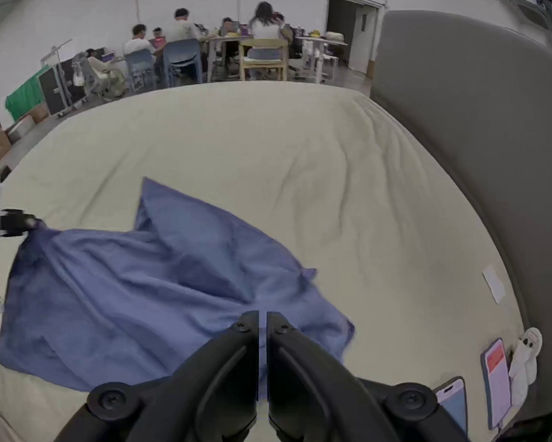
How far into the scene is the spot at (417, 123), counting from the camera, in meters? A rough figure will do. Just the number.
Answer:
0.63
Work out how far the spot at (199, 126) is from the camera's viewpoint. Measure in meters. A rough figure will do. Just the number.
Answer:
0.56
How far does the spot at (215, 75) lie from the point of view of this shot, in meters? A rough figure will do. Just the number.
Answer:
3.11
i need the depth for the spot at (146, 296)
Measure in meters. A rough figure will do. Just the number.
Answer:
0.18
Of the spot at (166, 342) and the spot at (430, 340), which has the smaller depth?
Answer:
spot at (166, 342)
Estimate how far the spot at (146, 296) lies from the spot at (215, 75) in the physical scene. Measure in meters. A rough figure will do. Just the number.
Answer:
4.08
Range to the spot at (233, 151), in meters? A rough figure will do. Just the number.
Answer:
0.47
